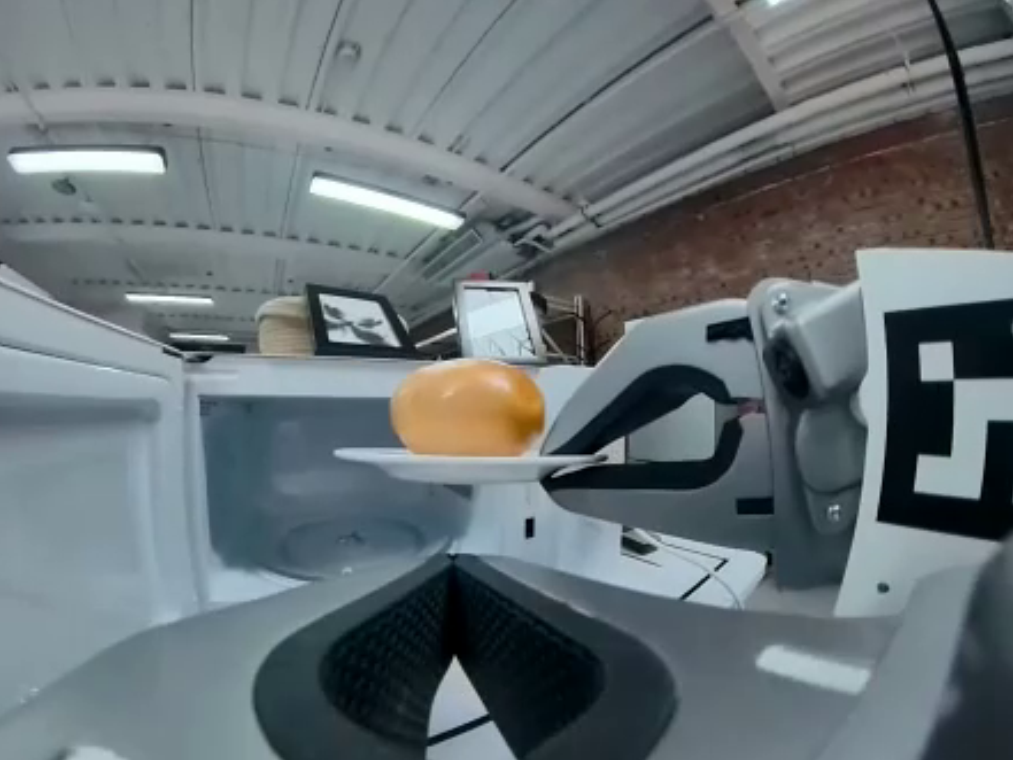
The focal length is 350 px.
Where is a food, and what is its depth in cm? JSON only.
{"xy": [467, 409], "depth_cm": 17.0}
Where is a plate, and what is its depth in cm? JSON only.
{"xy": [442, 464], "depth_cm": 14.3}
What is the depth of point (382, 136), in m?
1.981
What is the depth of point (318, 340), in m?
0.312
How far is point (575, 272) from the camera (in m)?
3.081
